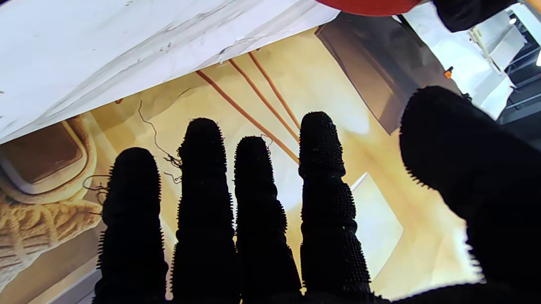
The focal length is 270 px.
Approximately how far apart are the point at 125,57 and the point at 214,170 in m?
0.332

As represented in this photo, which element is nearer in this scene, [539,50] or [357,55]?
[357,55]

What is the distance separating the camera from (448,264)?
675 mm

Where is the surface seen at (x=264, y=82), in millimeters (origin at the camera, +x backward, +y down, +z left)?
(-660, -170, 14)

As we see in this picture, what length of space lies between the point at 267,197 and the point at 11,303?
1.458 ft

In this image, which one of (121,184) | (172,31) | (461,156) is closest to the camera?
(461,156)

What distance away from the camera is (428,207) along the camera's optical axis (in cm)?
72.7

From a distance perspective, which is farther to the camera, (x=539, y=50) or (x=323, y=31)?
(x=539, y=50)

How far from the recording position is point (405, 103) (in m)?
0.877

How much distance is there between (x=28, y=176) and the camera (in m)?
0.400

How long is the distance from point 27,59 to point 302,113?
516mm

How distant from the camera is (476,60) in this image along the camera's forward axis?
7.584 feet

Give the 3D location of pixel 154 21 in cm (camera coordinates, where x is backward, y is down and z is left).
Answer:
(-33.5, -16.3, 14.6)

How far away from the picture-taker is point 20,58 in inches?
10.02

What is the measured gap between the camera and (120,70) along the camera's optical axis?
1.219 ft

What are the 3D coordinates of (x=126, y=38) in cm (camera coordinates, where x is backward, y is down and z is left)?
(-32.7, -13.9, 17.6)

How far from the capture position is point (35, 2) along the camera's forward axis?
0.222 meters

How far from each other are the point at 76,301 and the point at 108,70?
12.63 inches

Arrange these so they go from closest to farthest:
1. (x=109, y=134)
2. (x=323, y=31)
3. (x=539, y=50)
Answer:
1. (x=109, y=134)
2. (x=323, y=31)
3. (x=539, y=50)

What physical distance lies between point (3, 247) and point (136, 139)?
232 mm

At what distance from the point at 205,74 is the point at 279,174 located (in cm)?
27.2

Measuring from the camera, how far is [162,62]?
424 mm

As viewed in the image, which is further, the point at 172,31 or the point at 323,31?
the point at 323,31
